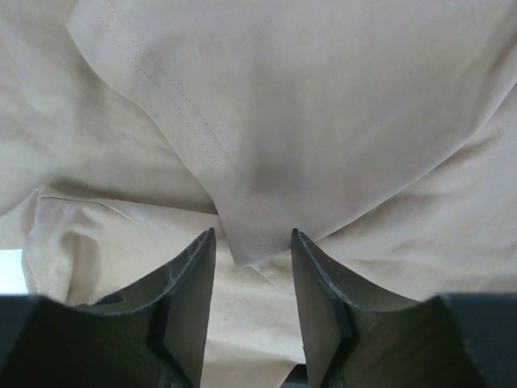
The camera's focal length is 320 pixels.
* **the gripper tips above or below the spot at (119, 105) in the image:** Below.
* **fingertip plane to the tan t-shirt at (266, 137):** 2.1 inches.
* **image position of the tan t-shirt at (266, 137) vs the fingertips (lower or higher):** Higher.
